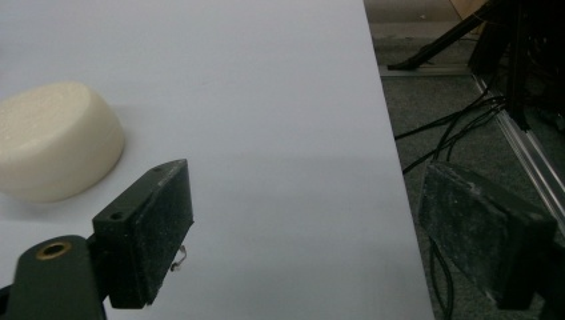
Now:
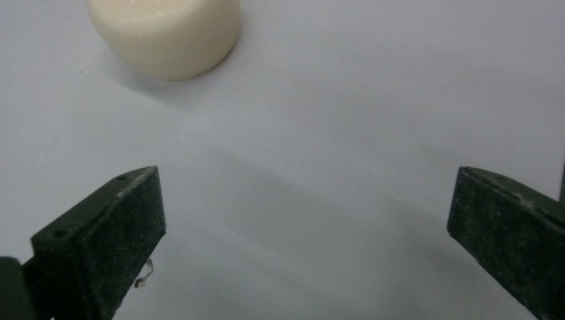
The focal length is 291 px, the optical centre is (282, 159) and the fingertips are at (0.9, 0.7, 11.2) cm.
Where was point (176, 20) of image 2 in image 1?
[51, 141]
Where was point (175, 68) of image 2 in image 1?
[60, 185]
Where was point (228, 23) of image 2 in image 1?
[107, 136]
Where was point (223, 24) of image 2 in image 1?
[101, 138]
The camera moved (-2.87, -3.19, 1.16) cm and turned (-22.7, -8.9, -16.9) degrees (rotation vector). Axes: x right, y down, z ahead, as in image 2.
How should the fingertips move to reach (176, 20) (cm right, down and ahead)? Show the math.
Same point in image 1: (51, 141)
Lens distortion: small
Without the rotation = (51, 141) rotated by (22.7, 8.9, 16.9) degrees = (121, -41)
Shift in y = -41 - 20 = -61 px
Pixels from centre = -41 - 159 = -200 px
Depth = (focal length × move down - pixels from centre × move ahead) / shift = (291 × (-3.19) - (-200) × 1.16) / (-61) = (-928.29 - (-232)) / (-61) = -696.29 / (-61) = 11.4 cm
Right of the camera = (x - centre x) × depth / focal length = (176 - 282) × 11.4 / 291 = -4.2 cm
Down from the camera = (y - centre y) × depth / focal length = (20 - 159) × 11.4 / 291 = -5.4 cm
From the fingertips = (right, down, depth) - fingertips = (-4.2, -5.4, 11.4) - (0.9, 0.7, 11.2) = (-5.1, -6.1, 0.2) cm
If I closed now, would that point be between the fingertips? no
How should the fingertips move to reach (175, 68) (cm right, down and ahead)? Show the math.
Same point in image 1: (60, 185)
Lens distortion: small
Without the rotation = (60, 185) rotated by (22.7, 8.9, 16.9) degrees = (128, 11)
Shift in y = 11 - 68 = -57 px
Pixels from centre = 11 - 159 = -148 px
Depth = (focal length × move down - pixels from centre × move ahead) / shift = (291 × (-3.19) - (-148) × 1.16) / (-57) = (-928.29 - (-171.68)) / (-57) = -756.61 / (-57) = 13.3 cm
Right of the camera = (x - centre x) × depth / focal length = (175 - 282) × 13.3 / 291 = -4.9 cm
Down from the camera = (y - centre y) × depth / focal length = (68 - 159) × 13.3 / 291 = -4.2 cm
From the fingertips = (right, down, depth) - fingertips = (-4.9, -4.2, 13.3) - (0.9, 0.7, 11.2) = (-5.8, -4.9, 2.1) cm
If I closed now, would that point be between the fingertips? no
